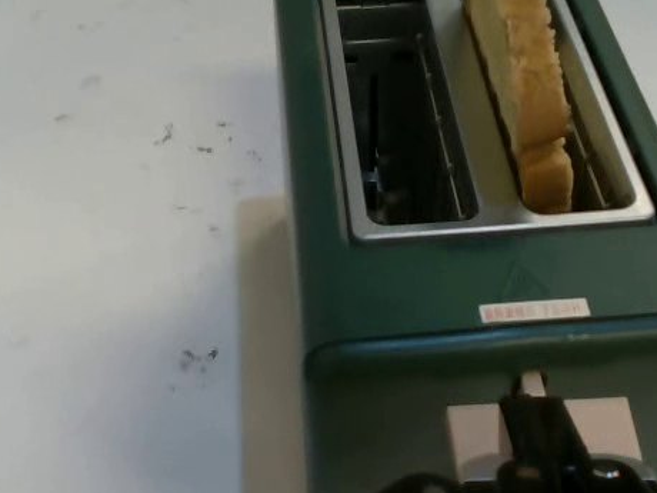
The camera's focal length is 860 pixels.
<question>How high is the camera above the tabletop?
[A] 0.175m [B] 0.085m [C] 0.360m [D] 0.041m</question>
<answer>C</answer>
